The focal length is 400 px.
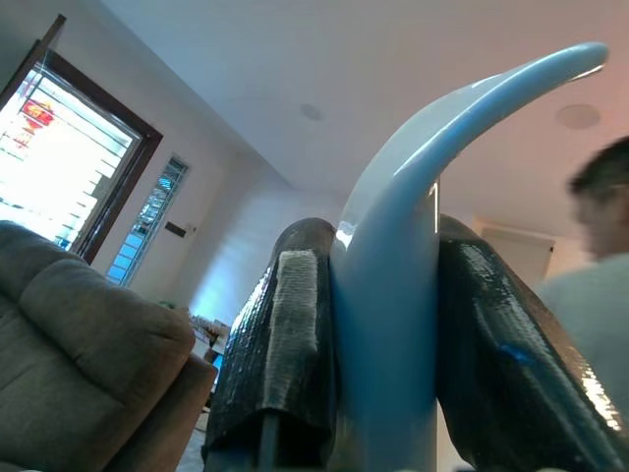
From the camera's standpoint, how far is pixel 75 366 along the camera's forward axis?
963 millimetres

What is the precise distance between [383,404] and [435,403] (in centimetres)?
1.1

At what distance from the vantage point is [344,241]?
6.9cm

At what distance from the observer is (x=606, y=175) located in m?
0.894

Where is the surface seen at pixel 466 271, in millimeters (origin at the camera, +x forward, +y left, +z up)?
(66, -25, -7)

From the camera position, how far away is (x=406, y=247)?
65 millimetres

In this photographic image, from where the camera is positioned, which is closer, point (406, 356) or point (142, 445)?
point (406, 356)

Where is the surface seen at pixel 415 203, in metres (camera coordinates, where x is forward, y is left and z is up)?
(0.063, -0.016, 0.004)

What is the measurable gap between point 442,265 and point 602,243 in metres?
1.026

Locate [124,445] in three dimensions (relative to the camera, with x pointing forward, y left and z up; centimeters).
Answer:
(91.8, 43.7, -49.7)

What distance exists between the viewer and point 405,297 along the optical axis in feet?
0.219

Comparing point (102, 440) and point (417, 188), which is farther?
point (102, 440)

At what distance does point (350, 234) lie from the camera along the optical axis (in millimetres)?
68

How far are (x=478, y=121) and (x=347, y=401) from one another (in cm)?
5.3

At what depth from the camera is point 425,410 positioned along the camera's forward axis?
0.240 ft

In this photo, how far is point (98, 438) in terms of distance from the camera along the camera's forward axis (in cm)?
87.9

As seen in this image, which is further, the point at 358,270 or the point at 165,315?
the point at 165,315

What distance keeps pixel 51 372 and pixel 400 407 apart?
1136mm

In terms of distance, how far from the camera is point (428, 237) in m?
0.066
